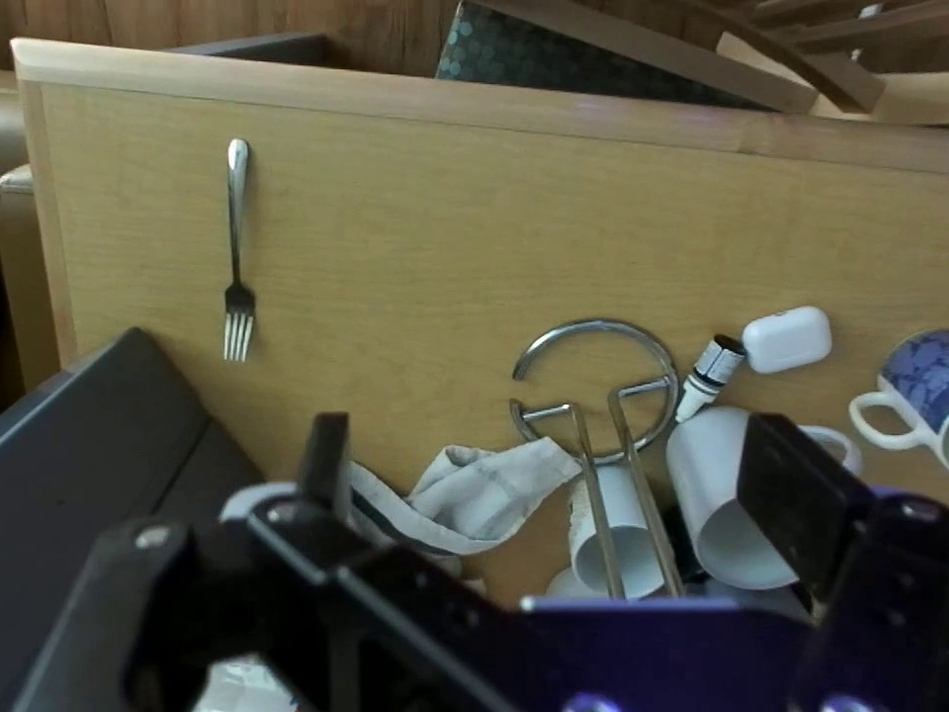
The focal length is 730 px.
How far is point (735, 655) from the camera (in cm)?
8.7
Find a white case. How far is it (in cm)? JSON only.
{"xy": [789, 339], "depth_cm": 54.5}
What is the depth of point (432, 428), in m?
0.637
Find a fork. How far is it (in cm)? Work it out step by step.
Location: (236, 228)
Edges: (239, 362), (243, 139)
Span in the image = sqrt((243 - 239)^2 + (362 - 139)^2) = 223 px
Actual span ≈ 18.5 cm
Distance = focal length * actual span / span in the image = 730 * 18.5 / 223 = 60.6 cm
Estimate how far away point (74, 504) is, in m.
0.479
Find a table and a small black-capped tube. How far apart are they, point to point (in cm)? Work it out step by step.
Table: pixel (409, 218), depth ≈ 54.7 cm
Small black-capped tube: pixel (707, 375), depth ≈ 56.3 cm
Gap across the image ≈ 26.0 cm
Depth gap = 56.3 - 54.7 = 1.6 cm
Straight-line distance = sqrt(gap across the image^2 + depth gap^2) = sqrt(26.0^2 + 1.6^2) = 26.0 cm
